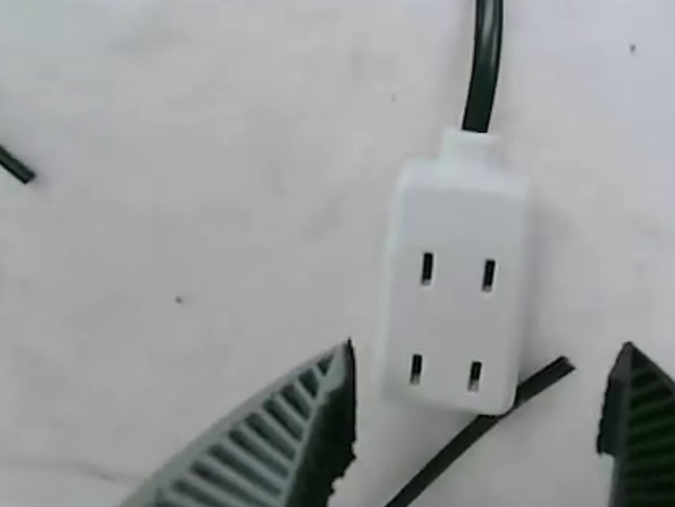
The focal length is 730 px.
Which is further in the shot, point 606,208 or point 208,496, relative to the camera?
point 606,208

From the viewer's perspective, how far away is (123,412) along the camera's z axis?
0.170 meters

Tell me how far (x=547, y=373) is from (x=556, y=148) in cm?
5.0

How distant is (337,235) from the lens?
0.484ft

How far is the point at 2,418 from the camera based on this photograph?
0.569 feet

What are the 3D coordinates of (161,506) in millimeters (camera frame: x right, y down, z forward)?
(-22, 31, 95)

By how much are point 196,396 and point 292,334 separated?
2.7 centimetres

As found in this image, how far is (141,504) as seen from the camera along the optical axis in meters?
0.095

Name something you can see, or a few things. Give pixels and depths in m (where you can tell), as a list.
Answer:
- thin black lead (424,480): 0.170 m
- outlet block (457,277)

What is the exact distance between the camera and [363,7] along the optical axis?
0.128 m

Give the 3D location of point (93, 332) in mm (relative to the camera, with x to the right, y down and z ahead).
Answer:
(-52, 17, 162)

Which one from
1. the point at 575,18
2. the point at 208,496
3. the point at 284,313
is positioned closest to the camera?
the point at 208,496

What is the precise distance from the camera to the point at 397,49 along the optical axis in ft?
0.430

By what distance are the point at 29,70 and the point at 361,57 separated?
0.201 feet

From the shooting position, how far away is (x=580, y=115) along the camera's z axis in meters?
0.134

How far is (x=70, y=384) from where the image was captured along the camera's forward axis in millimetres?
168

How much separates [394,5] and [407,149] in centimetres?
2.6

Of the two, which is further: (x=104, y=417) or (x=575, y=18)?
(x=104, y=417)
